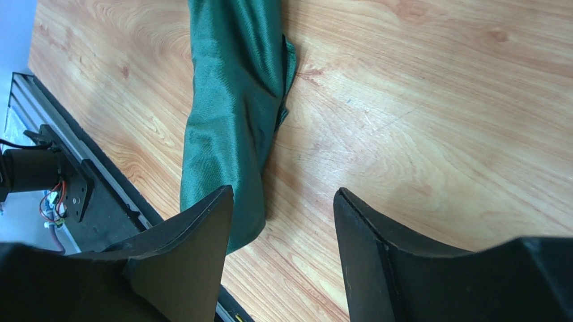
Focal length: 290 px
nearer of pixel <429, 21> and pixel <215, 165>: pixel <429, 21>
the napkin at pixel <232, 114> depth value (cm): 20.8
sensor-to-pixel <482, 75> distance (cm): 15.4
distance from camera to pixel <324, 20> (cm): 20.6
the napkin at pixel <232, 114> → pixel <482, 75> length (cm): 15.4
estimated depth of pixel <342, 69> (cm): 19.9
